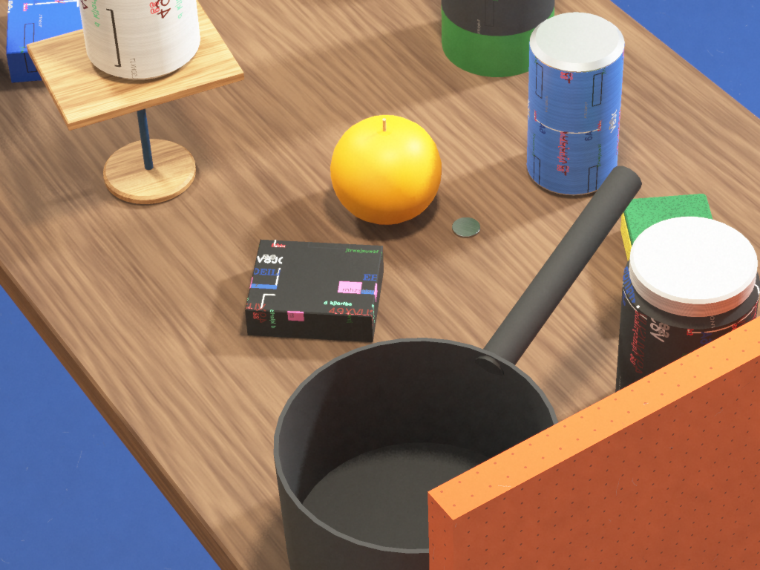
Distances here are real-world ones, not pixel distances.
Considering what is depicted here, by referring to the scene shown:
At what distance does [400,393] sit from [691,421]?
0.358 meters

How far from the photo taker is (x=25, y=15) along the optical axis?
168.4cm

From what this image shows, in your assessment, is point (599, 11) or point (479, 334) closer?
point (479, 334)

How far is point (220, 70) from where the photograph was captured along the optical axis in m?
1.496

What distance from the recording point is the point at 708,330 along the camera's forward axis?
50.71 inches

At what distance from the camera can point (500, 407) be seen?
133.4cm

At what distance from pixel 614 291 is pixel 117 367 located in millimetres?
346

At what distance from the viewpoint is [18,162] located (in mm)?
1602

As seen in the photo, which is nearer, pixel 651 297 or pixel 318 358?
pixel 651 297

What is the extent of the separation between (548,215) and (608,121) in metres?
0.082

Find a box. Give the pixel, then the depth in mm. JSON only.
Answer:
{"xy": [315, 290], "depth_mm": 1456}

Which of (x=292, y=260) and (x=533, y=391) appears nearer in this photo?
(x=533, y=391)

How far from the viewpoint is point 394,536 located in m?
1.328

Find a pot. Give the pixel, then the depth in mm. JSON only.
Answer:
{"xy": [418, 418], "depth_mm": 1368}

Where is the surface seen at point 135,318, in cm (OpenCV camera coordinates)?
(-16.9, 2.3, 147.9)

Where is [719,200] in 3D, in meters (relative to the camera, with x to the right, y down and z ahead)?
(0.246, -0.061, 1.548)

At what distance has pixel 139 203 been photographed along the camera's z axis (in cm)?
156.1

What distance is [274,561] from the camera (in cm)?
132.2

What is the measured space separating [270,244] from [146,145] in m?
0.139
